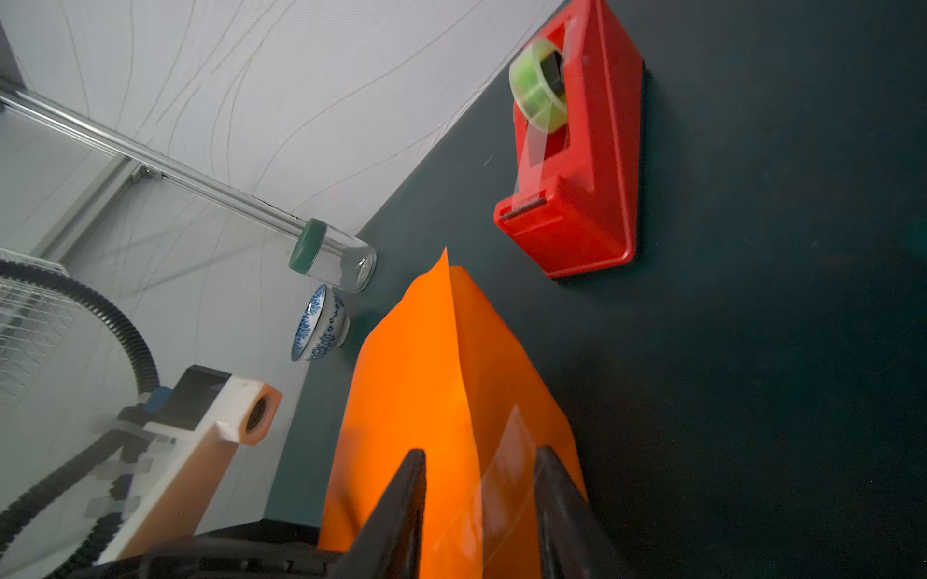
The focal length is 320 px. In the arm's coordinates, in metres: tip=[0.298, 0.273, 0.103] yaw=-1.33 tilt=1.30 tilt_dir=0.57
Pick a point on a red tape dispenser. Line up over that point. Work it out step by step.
Red tape dispenser: pixel (568, 215)
Going straight down, the gripper lands at: (635, 492)
Error right in the image ≈ 0.030 m, ignoring height (the point only appears left of the landing spot because of the viewpoint)
Error up in the image ≈ 0.104 m
Image right, in the arm's axes = (cos(yaw), sin(yaw)) = (cos(-1.33), sin(-1.33)) = (0.238, -0.971)
Image up, in the arm's axes = (-sin(yaw), cos(yaw)) = (0.971, 0.238)
Move = error right * image right + error up * image up = 0.030 * (0.238, -0.971) + 0.104 * (0.971, 0.238) = (0.108, -0.004) m
New position = tip + move = (0.298, 0.273) + (0.108, -0.004) = (0.406, 0.269) m
Distance to move = sqrt(0.108^2 + (-0.004)^2) = 0.108 m
Lined up before the move (within 0.02 m)? 0.108 >= 0.02, so no
